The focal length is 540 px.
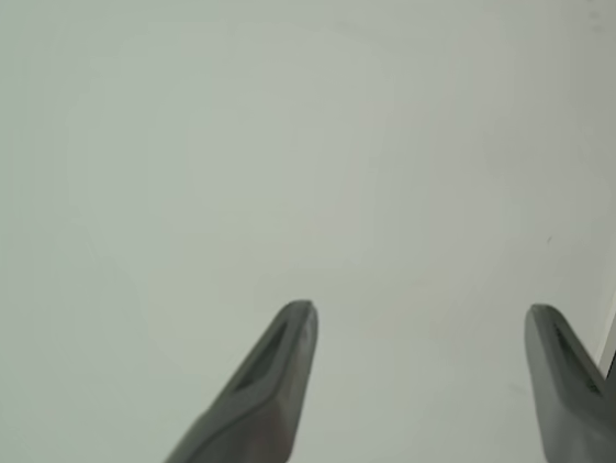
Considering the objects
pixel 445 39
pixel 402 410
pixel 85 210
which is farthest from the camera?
pixel 402 410

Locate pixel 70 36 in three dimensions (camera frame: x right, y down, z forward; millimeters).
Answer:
(-239, -198, 637)

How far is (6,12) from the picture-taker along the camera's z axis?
631 millimetres

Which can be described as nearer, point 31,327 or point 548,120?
point 548,120

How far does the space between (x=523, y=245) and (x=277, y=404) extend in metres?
0.69

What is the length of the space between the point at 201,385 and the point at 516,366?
485 millimetres

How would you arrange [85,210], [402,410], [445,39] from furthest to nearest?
[402,410]
[85,210]
[445,39]

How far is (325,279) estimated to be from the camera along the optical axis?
0.75 m

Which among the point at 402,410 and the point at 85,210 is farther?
the point at 402,410

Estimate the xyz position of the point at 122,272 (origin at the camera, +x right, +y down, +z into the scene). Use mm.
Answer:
(-235, 55, 761)

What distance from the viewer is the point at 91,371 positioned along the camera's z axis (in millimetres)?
835

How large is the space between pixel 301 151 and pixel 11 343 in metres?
0.49

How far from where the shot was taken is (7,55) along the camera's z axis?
65.0 centimetres

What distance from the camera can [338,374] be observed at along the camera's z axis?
81.9cm

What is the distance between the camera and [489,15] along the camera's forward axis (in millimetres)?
586

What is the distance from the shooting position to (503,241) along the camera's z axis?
0.70m

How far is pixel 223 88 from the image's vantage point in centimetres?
64.8

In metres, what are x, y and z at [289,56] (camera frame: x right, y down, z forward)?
(-0.018, -0.190, 0.626)

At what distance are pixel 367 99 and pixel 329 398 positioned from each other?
0.46 meters

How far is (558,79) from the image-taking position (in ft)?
2.00

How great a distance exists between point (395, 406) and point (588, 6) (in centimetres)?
62.5

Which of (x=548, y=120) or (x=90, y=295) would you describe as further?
(x=90, y=295)

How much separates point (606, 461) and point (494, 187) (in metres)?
0.64
